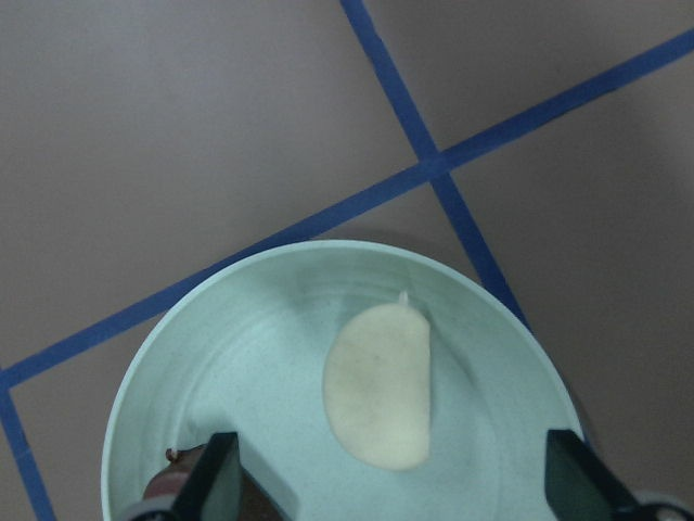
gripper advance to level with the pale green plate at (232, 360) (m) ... 0.072
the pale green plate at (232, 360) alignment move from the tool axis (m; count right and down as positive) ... (-0.067, -0.004)
